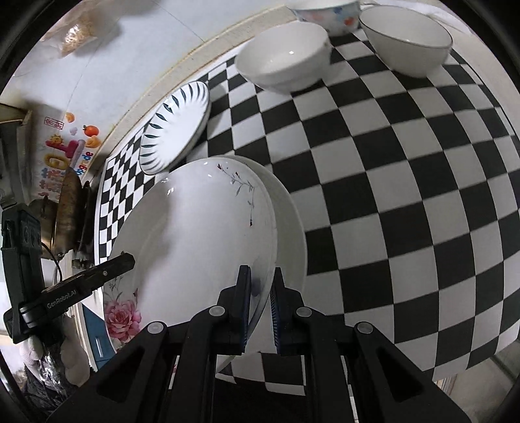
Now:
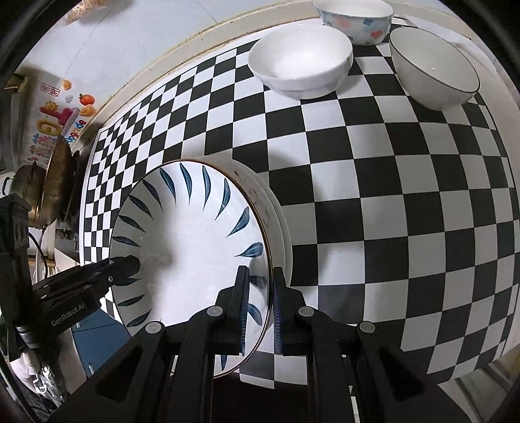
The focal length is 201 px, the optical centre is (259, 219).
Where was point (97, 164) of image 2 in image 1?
[108, 192]
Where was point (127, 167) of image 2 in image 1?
[136, 188]
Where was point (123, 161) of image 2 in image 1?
[131, 184]
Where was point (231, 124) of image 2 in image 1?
[230, 129]
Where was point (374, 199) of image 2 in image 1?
[380, 169]
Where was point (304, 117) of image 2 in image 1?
[297, 108]
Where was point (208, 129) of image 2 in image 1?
[209, 137]
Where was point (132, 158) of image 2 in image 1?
[140, 179]
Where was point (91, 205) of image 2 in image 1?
[104, 231]
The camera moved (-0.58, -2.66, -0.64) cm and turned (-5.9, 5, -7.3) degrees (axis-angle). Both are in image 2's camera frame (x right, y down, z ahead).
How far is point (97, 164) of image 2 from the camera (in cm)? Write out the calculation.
Same point in image 1: (108, 192)
Lens distortion: too large to triangulate
Estimated depth ≈ 39.6 cm
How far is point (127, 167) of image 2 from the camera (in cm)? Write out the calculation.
Same point in image 1: (136, 188)
Lens distortion: too large to triangulate
Estimated depth ≈ 31.4 cm
